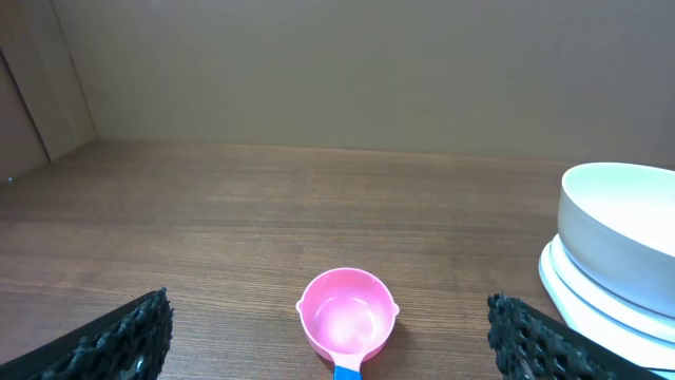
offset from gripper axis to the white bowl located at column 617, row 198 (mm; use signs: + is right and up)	(284, -86)
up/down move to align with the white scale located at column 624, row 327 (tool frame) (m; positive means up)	-0.141
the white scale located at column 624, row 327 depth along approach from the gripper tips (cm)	12.1
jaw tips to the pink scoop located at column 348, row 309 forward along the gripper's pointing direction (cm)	14.9
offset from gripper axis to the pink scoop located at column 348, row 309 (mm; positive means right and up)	(10, -150)
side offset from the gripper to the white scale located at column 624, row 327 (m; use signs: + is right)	0.225
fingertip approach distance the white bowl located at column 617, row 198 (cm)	23.5
